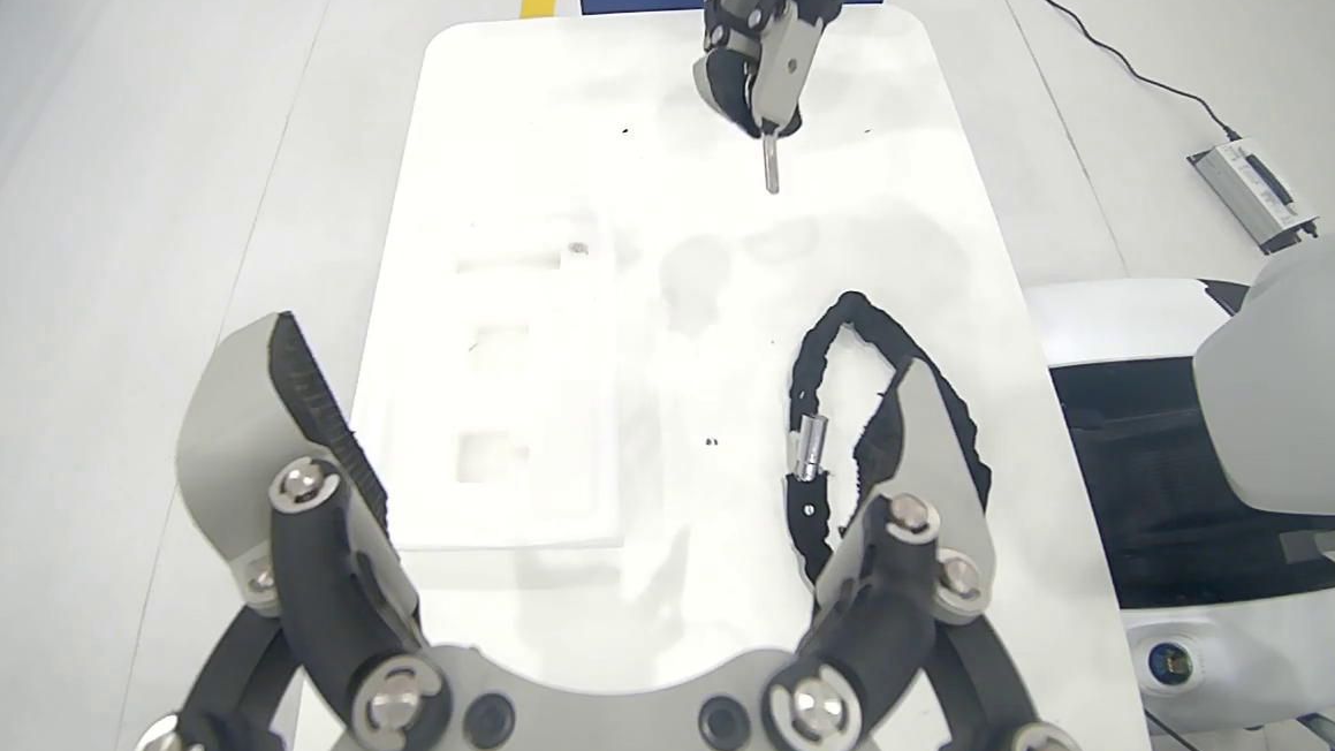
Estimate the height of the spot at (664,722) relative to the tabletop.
~36.8 cm
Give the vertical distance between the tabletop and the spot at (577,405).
~3.1 cm
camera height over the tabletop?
~43.8 cm
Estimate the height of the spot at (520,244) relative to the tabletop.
~2.7 cm
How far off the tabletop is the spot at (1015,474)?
~0.0 cm
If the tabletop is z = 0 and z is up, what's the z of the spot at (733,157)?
~0.0 cm
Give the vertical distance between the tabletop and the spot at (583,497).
~3.3 cm
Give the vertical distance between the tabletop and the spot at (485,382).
~3.0 cm
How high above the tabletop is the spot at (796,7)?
~27.8 cm
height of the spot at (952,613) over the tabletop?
~35.0 cm
